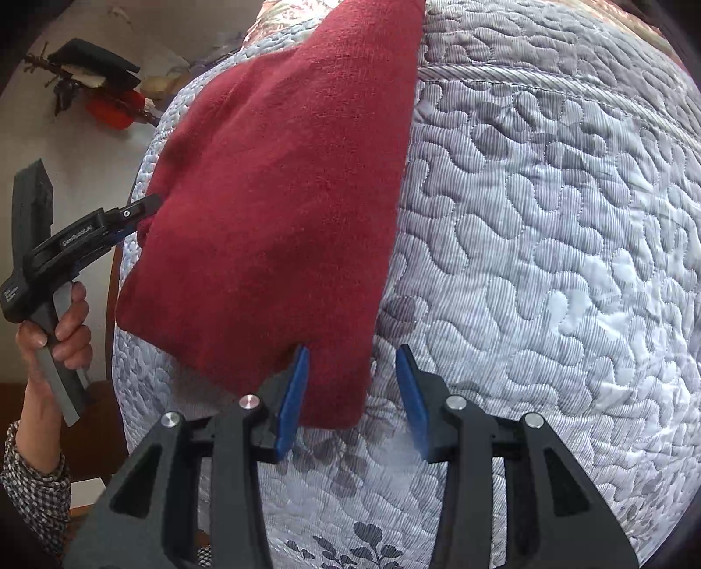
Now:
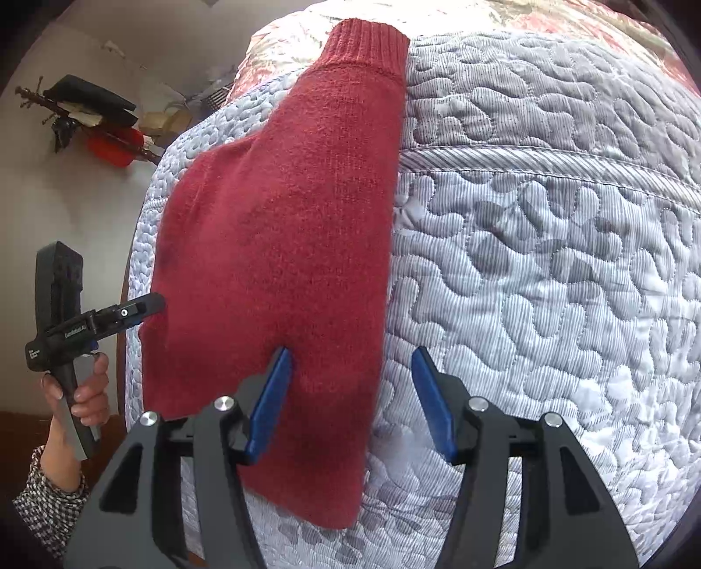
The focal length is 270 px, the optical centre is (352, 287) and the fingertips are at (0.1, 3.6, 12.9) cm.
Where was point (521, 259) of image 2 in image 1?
[519, 146]
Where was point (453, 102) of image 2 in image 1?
[459, 35]
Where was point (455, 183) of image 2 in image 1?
[459, 89]
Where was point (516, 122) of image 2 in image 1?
[510, 51]
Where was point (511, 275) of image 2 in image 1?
[511, 157]
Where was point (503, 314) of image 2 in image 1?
[507, 189]
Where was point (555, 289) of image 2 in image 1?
[551, 171]
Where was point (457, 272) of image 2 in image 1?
[463, 153]
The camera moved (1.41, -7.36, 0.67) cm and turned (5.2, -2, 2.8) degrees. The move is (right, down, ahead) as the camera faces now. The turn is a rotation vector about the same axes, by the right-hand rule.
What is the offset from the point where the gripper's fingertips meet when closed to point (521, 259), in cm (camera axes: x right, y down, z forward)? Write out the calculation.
In image 1: (519, 146)
Lens distortion: too large to triangulate
Depth ≈ 14.0 cm
Right of the camera ≈ 10.3 cm
Down from the camera ≈ -1.7 cm
Offset = (right, down, depth) - fingertips = (10.3, -1.7, 14.0) - (0.1, 3.6, 12.9) = (10.2, -5.3, 1.1) cm
Would closing now pinch that exact spot? no
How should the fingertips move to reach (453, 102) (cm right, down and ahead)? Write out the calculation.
In image 1: (459, 35)
Lens distortion: too large to triangulate
Depth ≈ 14.5 cm
Right of the camera ≈ 7.0 cm
Down from the camera ≈ -12.9 cm
Offset = (right, down, depth) - fingertips = (7.0, -12.9, 14.5) - (0.1, 3.6, 12.9) = (6.9, -16.5, 1.6) cm
Would closing now pinch that exact spot? no
